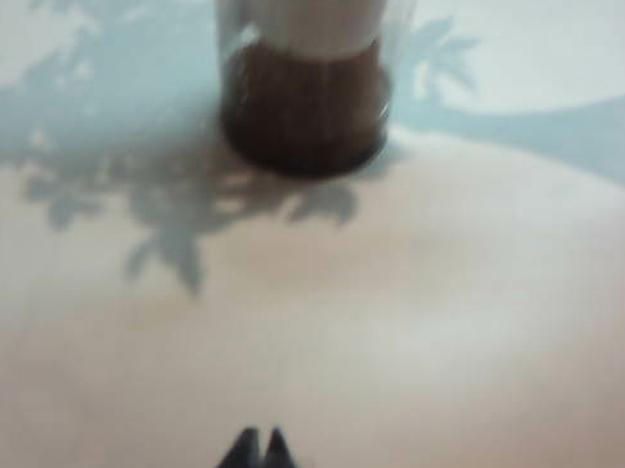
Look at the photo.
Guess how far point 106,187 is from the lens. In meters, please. I'd estimate 0.312 meters.
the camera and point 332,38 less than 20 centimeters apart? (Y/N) N.
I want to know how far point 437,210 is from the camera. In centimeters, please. Close to 32.0 centimeters.
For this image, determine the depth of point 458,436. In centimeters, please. Close to 24.6 centimeters.
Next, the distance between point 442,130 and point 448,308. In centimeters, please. Just about 12.9 centimeters.
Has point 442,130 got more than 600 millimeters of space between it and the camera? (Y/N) N.
